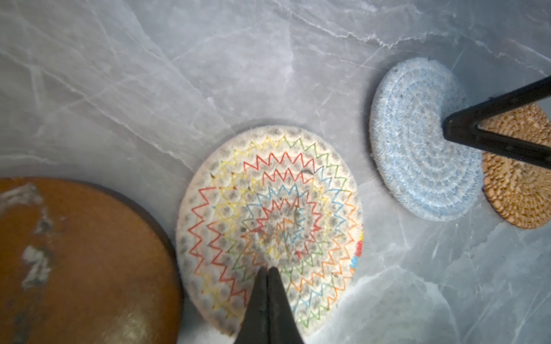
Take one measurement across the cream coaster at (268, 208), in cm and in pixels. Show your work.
Real span: about 10.4 cm
Opposite edges: (176, 229), (364, 232)
Span in the image = sqrt((364 - 176)^2 + (232 - 229)^2) = 188 px
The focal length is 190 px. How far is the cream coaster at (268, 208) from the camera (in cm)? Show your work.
Distance = focal length * real span / span in the image = 190 * 10.4 / 188 = 10.5 cm
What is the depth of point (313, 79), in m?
0.122
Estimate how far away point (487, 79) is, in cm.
16.7
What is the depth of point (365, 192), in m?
0.125
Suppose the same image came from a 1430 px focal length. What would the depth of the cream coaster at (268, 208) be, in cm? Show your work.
Distance = focal length * real span / span in the image = 1430 * 10.4 / 188 = 79.1 cm
